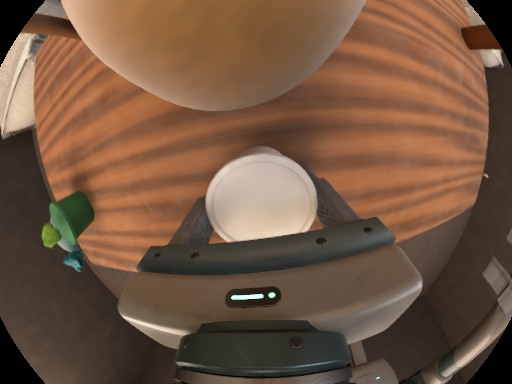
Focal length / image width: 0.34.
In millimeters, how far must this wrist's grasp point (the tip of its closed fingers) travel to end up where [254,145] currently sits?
47

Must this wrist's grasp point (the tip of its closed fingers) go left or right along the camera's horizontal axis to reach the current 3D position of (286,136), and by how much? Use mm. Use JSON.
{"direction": "right", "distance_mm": 31}

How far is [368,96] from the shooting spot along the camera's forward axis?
173mm

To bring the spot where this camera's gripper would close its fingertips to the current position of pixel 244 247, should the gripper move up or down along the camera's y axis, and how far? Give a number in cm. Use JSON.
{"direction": "down", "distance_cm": 3.8}

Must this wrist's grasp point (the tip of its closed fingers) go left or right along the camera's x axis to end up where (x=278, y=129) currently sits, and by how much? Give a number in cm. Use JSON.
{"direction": "right", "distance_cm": 2.1}

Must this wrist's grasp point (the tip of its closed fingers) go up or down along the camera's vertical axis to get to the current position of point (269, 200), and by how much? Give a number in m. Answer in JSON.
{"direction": "down", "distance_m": 0.019}

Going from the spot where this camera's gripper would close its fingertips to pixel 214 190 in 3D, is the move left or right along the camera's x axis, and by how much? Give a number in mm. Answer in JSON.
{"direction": "left", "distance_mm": 40}

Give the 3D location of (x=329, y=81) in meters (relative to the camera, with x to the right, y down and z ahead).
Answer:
(0.092, -0.138, 0.170)

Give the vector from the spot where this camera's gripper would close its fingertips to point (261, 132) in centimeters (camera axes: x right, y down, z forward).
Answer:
(0.0, -6.1, -0.5)

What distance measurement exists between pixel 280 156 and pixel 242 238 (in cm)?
8.2

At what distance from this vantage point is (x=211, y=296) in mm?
52

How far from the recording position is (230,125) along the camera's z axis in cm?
19.9

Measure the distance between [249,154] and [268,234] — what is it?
7.4 centimetres

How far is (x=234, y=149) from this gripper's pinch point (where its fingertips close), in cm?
5.4

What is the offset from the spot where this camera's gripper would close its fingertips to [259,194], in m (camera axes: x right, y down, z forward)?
(-0.004, 0.014, -0.073)

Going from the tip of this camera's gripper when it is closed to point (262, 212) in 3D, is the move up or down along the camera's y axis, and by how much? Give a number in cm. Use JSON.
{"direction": "down", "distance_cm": 2.9}

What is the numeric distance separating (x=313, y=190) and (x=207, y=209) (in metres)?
0.088

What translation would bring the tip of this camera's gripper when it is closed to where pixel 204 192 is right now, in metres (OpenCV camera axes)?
(-0.081, 0.013, 0.031)

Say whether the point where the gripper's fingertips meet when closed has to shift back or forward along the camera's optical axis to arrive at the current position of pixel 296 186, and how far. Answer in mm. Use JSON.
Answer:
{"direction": "back", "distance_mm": 76}

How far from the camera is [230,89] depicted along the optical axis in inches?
2.92
